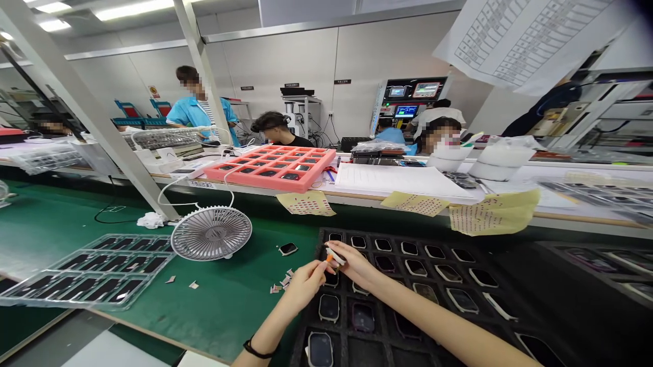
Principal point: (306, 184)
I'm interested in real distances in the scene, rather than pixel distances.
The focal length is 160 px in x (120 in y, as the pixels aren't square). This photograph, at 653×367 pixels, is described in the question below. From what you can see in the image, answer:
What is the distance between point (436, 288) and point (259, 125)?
4.186 ft

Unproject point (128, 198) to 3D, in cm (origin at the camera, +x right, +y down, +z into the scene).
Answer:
(-87.2, 9.1, 79.8)

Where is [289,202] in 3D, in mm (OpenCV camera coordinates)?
(-48, 67, 466)

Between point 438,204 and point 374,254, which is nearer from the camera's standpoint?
point 438,204

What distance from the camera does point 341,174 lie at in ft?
1.60

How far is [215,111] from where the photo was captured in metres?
0.75

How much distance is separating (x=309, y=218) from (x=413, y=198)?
57.4 cm

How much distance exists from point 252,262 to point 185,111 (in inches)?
66.88

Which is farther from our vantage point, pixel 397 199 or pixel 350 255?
pixel 397 199

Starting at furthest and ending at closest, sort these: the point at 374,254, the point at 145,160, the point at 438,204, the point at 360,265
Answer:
the point at 145,160
the point at 374,254
the point at 438,204
the point at 360,265

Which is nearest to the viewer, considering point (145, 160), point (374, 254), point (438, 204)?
point (438, 204)

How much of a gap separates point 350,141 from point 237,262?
2.47 meters

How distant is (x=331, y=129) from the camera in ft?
10.84

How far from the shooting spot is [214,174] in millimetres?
465

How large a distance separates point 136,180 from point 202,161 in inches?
7.96

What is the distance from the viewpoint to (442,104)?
2.18 m

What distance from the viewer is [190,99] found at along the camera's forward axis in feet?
4.47

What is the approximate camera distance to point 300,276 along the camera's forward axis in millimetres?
295

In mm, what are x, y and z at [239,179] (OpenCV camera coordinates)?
(-173, -19, 425)

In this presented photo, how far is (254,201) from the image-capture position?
3.474ft

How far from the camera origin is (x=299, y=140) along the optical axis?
1.29 meters

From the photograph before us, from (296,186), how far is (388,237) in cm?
35.5

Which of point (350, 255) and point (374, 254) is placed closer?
point (350, 255)
